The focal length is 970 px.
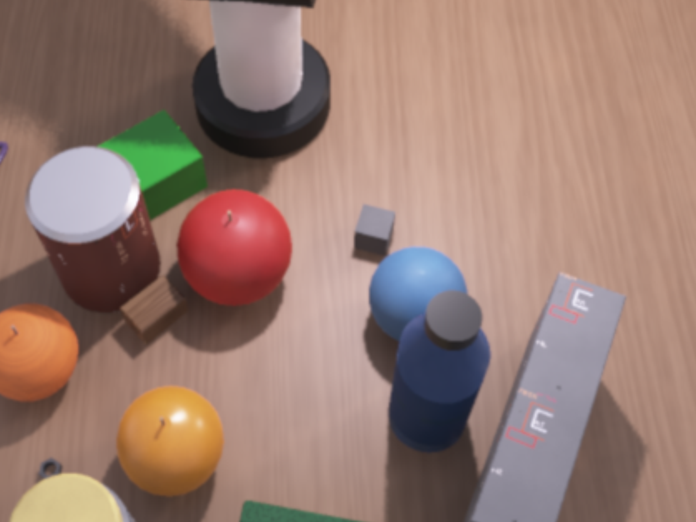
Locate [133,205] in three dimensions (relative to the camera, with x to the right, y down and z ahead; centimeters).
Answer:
(-13.7, -3.6, 60.9)

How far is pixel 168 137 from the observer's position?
71.2 centimetres

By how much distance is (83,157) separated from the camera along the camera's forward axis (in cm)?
62.2

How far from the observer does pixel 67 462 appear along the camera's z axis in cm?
63.7

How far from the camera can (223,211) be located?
646mm

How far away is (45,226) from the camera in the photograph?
1.956ft

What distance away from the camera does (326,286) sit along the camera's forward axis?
0.705m

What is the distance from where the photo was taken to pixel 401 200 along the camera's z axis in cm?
74.2

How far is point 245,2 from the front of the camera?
0.632 meters

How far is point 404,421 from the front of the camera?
0.619m
